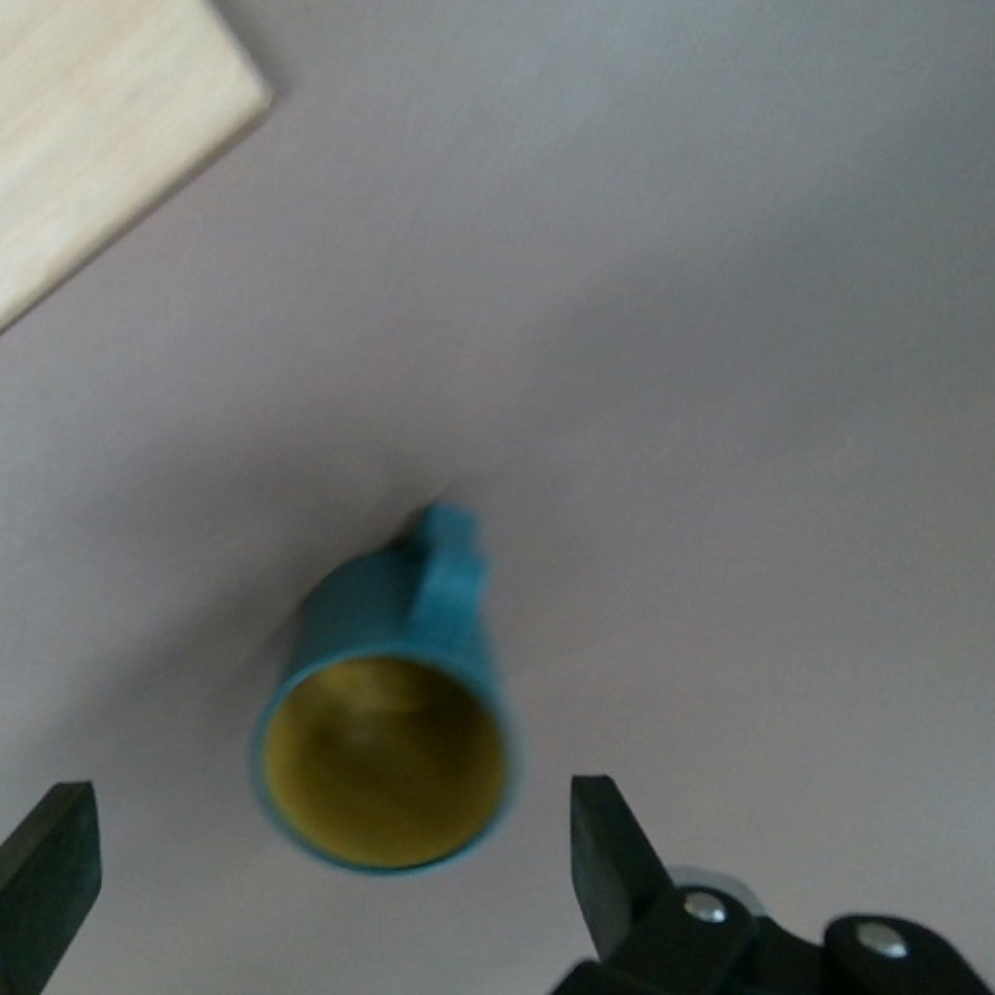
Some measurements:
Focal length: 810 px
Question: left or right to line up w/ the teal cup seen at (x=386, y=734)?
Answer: right

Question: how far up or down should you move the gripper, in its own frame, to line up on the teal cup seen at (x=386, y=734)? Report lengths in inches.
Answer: 2.1 down

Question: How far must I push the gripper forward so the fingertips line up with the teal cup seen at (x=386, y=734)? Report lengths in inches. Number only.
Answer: 6.2

